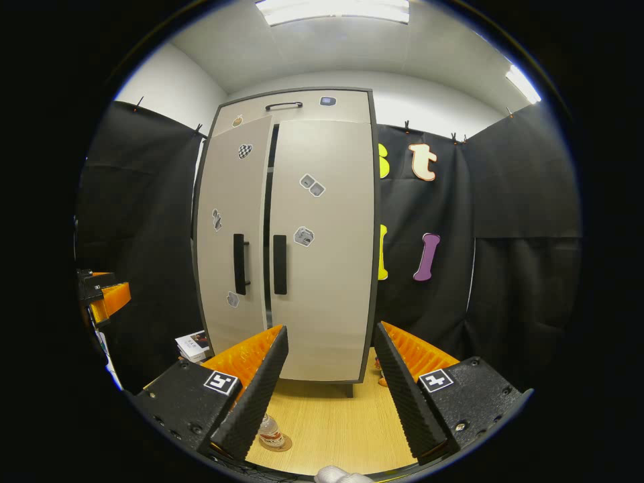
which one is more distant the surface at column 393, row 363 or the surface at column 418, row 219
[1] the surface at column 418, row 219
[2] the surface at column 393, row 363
1
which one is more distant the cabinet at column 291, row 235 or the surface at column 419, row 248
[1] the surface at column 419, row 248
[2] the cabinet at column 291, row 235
1
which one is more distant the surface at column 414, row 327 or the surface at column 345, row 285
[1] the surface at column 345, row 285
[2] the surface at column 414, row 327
2
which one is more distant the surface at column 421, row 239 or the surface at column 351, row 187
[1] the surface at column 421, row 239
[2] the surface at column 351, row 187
1
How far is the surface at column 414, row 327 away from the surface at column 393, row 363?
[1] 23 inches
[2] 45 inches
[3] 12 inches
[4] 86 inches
2
